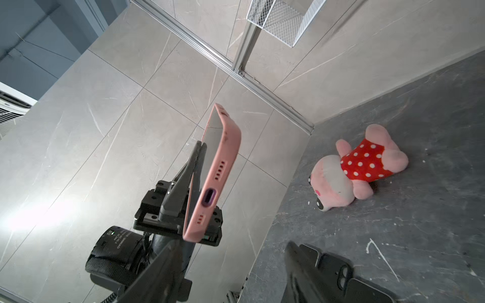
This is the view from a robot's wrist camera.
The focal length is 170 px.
To push the pink plush toy off the farther of the photo's left and right edges, which side of it do I poke, right or left?
right
Which appears later when sweeping across the photo from right to left, the pink plush toy or the pink-cased phone?
the pink-cased phone
Making a collage where they overlap and the real depth order is kept, which of the pink-cased phone or the pink plush toy goes in front?
the pink-cased phone
If this scene were split into depth-ordered layers for compositing, would the layer for the pink plush toy sit above the layer for the pink-cased phone?
no
